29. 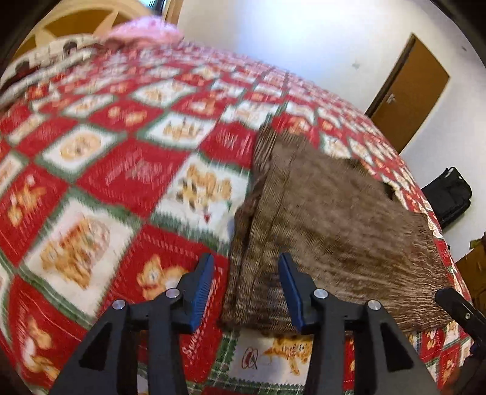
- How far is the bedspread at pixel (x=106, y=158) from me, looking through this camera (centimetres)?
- From the look of it, the bedspread at pixel (x=106, y=158) is 14.7 cm from the camera.
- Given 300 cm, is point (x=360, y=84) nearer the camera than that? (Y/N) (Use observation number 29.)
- Y
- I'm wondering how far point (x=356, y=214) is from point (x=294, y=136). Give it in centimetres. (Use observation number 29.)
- As the crow flies, point (x=294, y=136) to point (x=356, y=214) is 13.6 cm.
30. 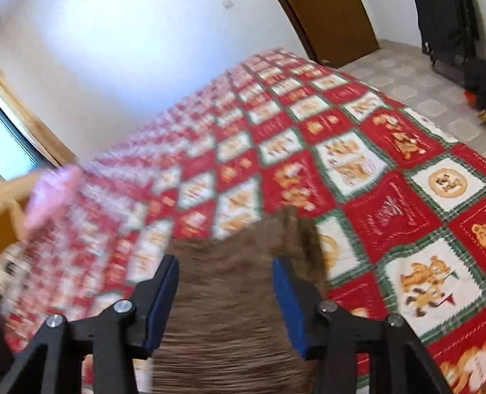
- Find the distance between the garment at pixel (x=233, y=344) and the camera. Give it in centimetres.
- The z-distance from the camera to the garment at pixel (x=233, y=344) is 19.8 cm.
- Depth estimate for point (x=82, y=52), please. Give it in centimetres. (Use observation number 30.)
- The camera is separated from point (x=82, y=52) by 160.1 cm.
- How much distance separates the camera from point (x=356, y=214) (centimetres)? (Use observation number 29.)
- The camera is separated from point (x=356, y=214) by 20.4 cm.
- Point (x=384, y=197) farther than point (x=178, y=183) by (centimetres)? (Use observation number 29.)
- Point (x=384, y=197) is more remote from the camera than point (x=178, y=183) by 10.4 cm.
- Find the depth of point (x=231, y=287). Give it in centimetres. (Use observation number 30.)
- The range from the camera to point (x=231, y=287) is 24.6 cm.
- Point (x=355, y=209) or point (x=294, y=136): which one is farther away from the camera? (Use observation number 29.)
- Of the pair point (x=355, y=209) and point (x=294, y=136), the one farther out is point (x=294, y=136).
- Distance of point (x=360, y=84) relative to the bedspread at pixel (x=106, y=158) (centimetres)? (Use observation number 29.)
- The distance from the bedspread at pixel (x=106, y=158) to point (x=360, y=84) is 255.8 cm.
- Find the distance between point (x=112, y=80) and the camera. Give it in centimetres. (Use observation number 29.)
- Point (x=112, y=80) is at a depth of 27.0 cm.
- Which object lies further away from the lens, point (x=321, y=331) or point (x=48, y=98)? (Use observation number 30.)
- Of the two, point (x=321, y=331) and point (x=48, y=98), the farther is point (x=48, y=98).
